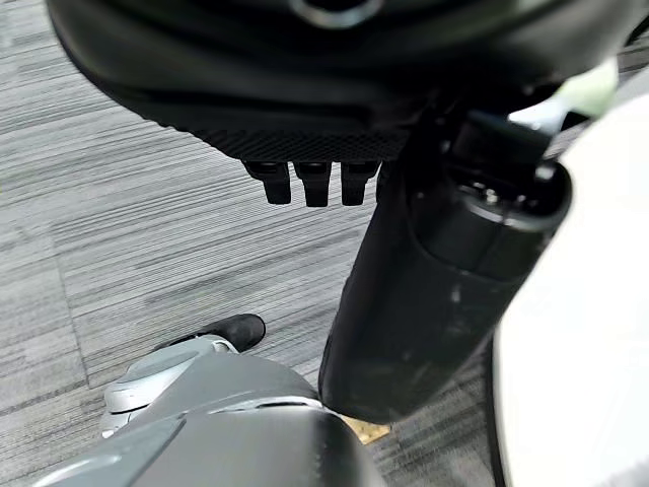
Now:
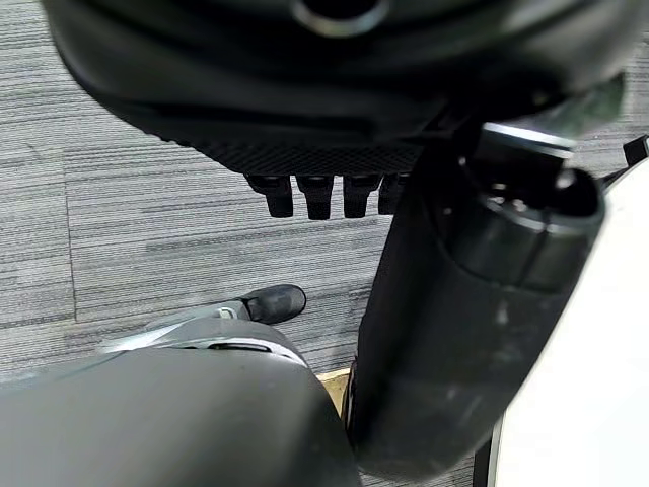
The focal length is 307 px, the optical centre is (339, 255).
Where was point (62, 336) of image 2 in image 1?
[78, 404]
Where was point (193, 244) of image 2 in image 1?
[189, 288]
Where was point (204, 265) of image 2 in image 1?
[203, 307]
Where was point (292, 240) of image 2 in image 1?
[284, 266]
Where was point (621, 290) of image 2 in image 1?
[588, 250]
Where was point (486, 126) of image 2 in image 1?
moved
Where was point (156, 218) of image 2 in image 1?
[150, 271]
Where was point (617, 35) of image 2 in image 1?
on the gripper
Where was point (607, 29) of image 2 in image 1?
on the gripper
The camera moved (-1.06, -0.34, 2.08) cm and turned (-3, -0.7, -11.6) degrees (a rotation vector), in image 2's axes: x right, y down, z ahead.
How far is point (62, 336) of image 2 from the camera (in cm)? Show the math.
In image 1: (78, 404)
Lens distortion: small
With the camera's turn undone = (78, 404) rotated by (3, 0.7, 11.6) degrees = (67, 330)
Parallax in y = 330 − 336 = -6 px, too small to triangulate
Depth ≈ 53.1 cm
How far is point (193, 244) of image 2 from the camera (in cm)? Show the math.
In image 1: (189, 288)
Lens distortion: small
With the camera's turn undone = (189, 288) rotated by (3, 0.7, 11.6) degrees = (192, 242)
Parallax in y = 242 − 244 = -2 px, too small to triangulate
Depth ≈ 58.7 cm
